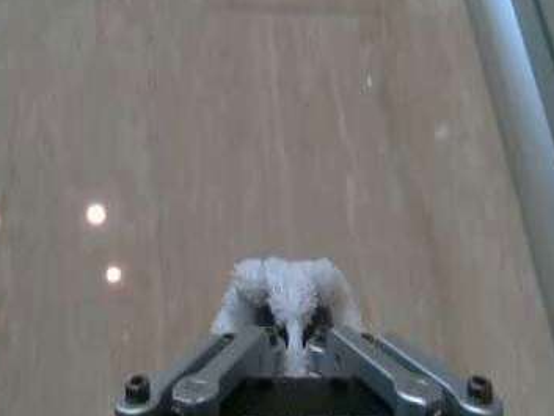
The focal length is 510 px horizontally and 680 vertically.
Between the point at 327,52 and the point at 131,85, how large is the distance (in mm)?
162

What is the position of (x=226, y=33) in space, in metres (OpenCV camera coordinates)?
(-0.041, -0.107, 0.409)

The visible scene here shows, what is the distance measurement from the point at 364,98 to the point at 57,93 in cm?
24.0

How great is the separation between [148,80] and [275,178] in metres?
0.112

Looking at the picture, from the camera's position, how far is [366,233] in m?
0.386

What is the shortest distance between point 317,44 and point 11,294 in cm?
26.9

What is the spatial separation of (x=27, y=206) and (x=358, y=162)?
0.241 m

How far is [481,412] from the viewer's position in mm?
136

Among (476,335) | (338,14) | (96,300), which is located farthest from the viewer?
(338,14)

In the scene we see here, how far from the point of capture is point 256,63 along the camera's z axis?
40.7 cm

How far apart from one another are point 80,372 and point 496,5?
40.6 cm

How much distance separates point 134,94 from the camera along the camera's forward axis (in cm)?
37.8

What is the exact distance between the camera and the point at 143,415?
13.2cm

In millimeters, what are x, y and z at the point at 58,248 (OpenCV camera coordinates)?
(-144, 20, 335)

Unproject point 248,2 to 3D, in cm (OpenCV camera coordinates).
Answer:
(-2.4, -13.1, 42.2)

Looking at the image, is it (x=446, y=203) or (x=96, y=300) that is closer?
(x=96, y=300)

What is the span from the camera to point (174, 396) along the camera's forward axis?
13.9 cm

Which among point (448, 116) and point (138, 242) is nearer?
point (138, 242)

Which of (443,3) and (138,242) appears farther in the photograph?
(443,3)

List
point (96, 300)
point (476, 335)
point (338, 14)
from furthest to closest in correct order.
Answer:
1. point (338, 14)
2. point (476, 335)
3. point (96, 300)

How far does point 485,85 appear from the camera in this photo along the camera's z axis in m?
0.449

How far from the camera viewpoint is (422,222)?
0.399m

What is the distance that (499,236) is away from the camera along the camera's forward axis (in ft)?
1.336
